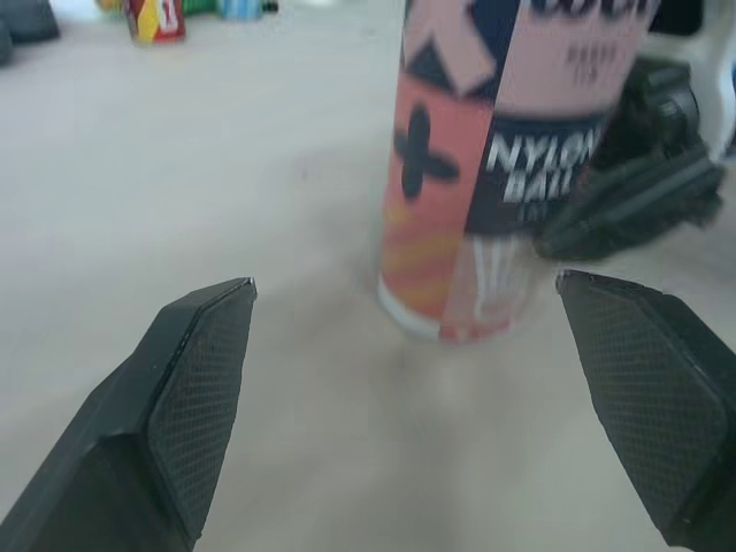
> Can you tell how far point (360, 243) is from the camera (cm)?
I'd estimate 23.2 centimetres.
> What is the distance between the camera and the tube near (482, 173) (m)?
That's 0.137 metres.
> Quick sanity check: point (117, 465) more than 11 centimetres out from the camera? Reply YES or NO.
NO
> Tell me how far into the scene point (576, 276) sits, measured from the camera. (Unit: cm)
Around 9.7 centimetres.
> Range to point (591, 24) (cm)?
I'd estimate 11.0 centimetres.
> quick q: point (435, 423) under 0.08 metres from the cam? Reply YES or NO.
NO
